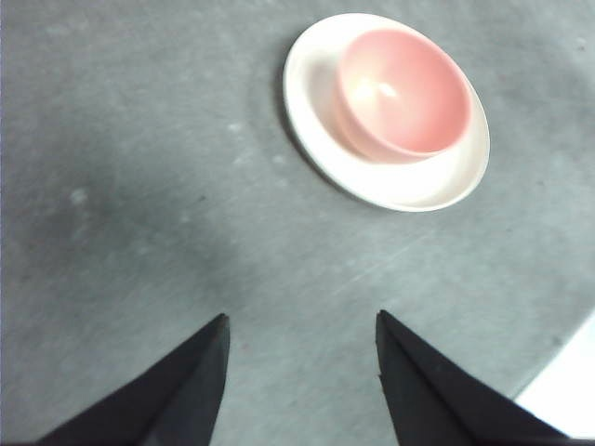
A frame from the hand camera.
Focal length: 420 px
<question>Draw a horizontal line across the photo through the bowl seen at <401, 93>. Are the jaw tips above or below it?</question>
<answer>below</answer>
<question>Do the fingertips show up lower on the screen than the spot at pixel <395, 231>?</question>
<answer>yes</answer>
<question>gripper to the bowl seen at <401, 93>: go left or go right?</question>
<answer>right</answer>
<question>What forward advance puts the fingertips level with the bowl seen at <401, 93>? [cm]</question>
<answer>32.1</answer>
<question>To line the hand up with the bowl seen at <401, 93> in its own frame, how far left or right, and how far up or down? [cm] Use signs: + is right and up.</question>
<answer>9.2, 4.6</answer>
